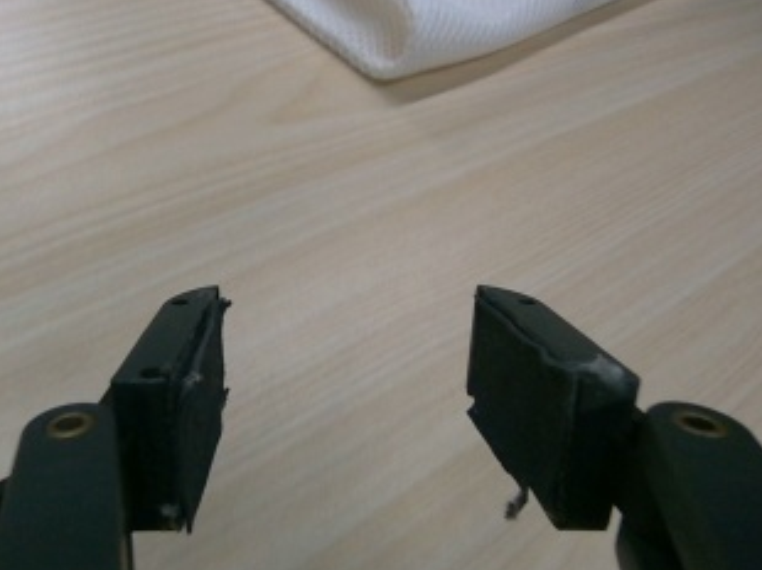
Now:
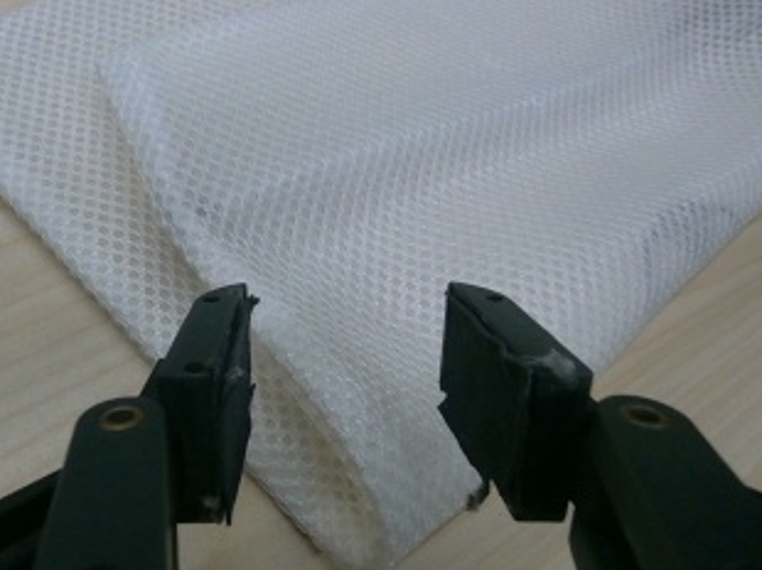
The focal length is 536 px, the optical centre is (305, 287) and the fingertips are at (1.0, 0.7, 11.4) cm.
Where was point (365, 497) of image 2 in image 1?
[408, 35]
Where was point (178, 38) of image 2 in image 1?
out of view
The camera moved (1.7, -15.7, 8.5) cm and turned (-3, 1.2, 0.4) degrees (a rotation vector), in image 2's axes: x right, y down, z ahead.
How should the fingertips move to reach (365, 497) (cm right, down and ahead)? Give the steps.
Match in image 1: (408, 35)
Lens distortion: small
Without the rotation = (408, 35) rotated by (3, -1.2, -0.4) degrees = (397, 0)
Parallax in y = 0 - 497 = -497 px
Pixels from centre = 0 - 287 = -287 px
Depth = (focal length · move down - pixels from centre · move ahead) / parallax = (536 · (-15.7) - (-287) · 8.5) / (-497) = (-8415.2 - (-2439.5)) / (-497) = -5975.7 / (-497) = 12.0 cm
Right of the camera = (x - centre x) · depth / focal length = (365 - 305) · 12.0 / 536 = 1.3 cm
Down from the camera = (y - centre y) · depth / focal length = (497 - 287) · 12.0 / 536 = 4.7 cm
Offset = (right, down, depth) - fingertips = (1.3, 4.7, 12.0) - (1.0, 0.7, 11.4) = (0.3, 4.0, 0.6) cm
Is that point where the fingertips would close? no
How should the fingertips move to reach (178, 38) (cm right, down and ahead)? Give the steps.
Match in image 1: out of view, so can't triangulate
Estimated depth ≈ 18.4 cm
Right of the camera ≈ -4.4 cm
Down from the camera ≈ -8.7 cm
Offset = (right, down, depth) - fingertips = (-4.4, -8.7, 18.4) - (1.0, 0.7, 11.4) = (-5.4, -9.4, 7.0) cm
Is that point where the fingertips would close? no
